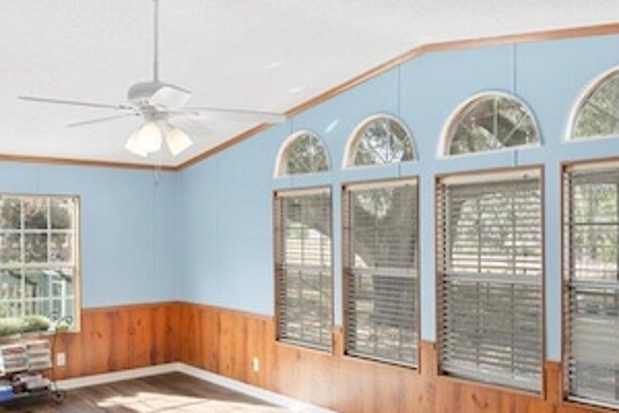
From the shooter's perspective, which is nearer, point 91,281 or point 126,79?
point 126,79

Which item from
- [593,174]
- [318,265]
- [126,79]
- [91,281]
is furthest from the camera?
[91,281]

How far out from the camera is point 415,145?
4.87 metres

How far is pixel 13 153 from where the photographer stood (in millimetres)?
6322

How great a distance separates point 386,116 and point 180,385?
11.9 ft

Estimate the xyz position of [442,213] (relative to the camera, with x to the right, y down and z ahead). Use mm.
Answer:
(958, 57, 4689)

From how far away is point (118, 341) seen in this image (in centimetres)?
701

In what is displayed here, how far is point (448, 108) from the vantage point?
4633mm

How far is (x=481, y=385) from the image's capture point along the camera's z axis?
4360mm

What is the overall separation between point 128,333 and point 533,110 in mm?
4964

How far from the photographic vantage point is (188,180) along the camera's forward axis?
7.41 metres

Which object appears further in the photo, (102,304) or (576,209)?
(102,304)

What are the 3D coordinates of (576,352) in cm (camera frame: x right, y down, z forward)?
(162, 89, 394)

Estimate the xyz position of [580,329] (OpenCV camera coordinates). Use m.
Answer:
(1.64, 0.75, 3.92)

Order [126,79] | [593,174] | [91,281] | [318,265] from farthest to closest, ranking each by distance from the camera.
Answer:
[91,281]
[318,265]
[126,79]
[593,174]

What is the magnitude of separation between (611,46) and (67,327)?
546cm

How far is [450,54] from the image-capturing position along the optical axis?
4642mm

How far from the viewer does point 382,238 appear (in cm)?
515

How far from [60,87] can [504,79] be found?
3153mm

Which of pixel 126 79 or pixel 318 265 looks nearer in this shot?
pixel 126 79

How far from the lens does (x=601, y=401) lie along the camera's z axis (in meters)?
3.82

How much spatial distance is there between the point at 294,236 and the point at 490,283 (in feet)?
6.98

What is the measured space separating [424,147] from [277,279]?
207 centimetres
